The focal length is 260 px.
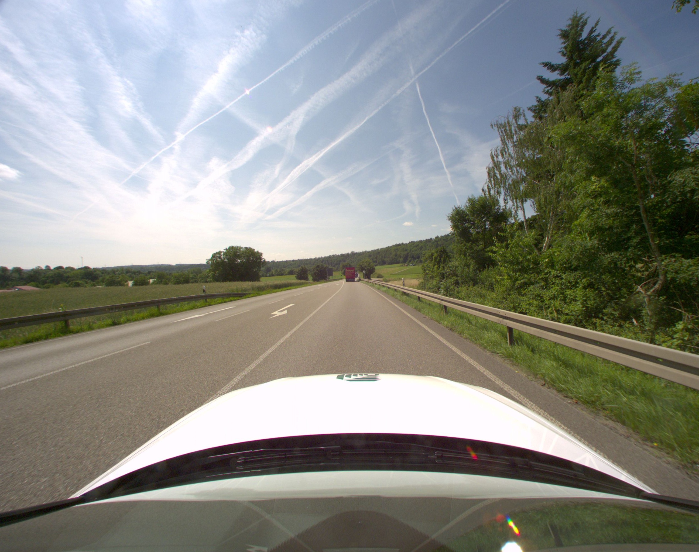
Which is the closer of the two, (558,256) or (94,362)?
(94,362)

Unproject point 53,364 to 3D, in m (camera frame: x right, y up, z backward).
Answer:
(-5.90, -1.75, -5.13)

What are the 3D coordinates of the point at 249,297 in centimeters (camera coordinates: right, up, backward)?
(-897, -192, -2233)

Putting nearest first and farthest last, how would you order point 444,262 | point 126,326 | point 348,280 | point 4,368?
1. point 4,368
2. point 126,326
3. point 444,262
4. point 348,280

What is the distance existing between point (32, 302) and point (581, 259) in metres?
35.9

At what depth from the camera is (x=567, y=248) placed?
8027mm

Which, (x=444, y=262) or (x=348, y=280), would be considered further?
(x=348, y=280)

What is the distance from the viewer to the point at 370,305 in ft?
43.5

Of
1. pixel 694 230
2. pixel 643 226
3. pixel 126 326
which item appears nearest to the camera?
pixel 643 226

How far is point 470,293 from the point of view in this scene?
16.6 meters

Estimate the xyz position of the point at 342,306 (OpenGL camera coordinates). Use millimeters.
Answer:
(-586, -1569, -12837)

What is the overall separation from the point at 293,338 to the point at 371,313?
14.7ft

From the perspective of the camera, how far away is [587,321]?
786 centimetres

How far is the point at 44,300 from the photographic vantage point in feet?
71.1

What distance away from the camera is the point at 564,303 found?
895 cm

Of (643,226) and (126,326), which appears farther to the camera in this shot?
(126,326)

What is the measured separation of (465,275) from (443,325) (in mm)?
11340

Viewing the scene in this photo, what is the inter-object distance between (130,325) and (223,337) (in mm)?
6141

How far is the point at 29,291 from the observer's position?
94.9 ft

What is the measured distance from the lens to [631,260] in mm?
8220

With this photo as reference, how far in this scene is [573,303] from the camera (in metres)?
8.66

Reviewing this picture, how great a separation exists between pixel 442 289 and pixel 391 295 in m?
4.14

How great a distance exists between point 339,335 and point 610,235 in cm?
790
